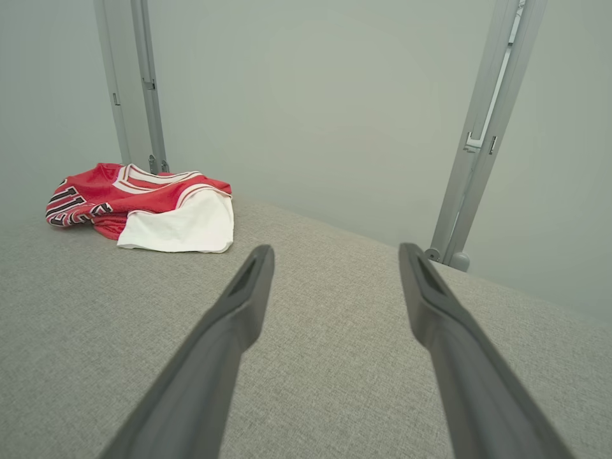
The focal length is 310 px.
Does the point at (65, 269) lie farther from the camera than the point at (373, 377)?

Yes

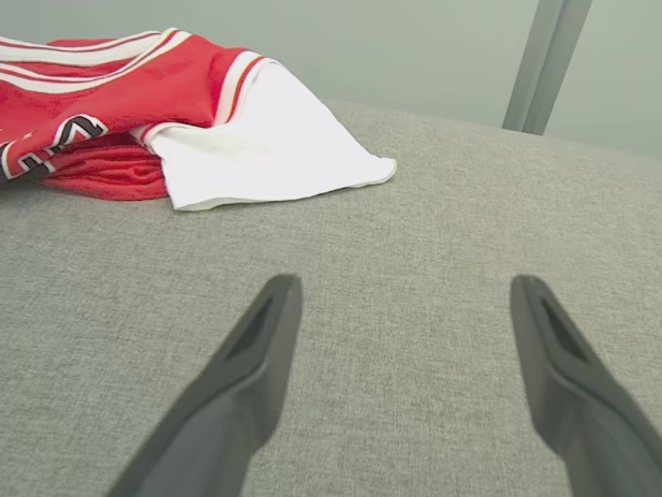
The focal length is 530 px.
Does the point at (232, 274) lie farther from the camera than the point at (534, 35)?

No

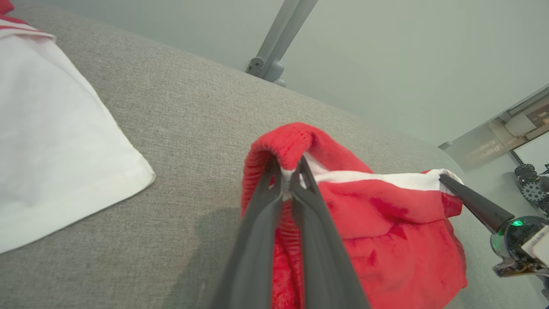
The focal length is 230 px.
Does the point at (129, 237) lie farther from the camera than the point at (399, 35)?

No

